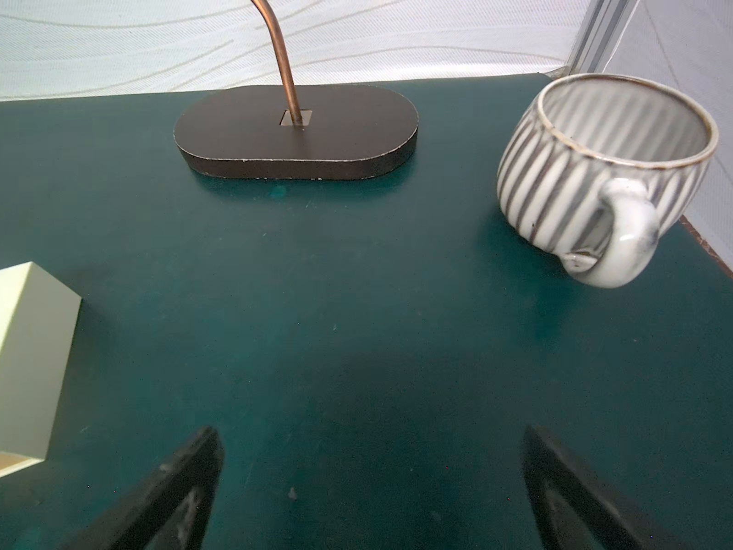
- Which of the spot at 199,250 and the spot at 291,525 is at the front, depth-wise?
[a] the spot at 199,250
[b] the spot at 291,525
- b
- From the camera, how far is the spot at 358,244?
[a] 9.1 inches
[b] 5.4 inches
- a
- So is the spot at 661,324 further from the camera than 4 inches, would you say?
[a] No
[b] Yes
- b
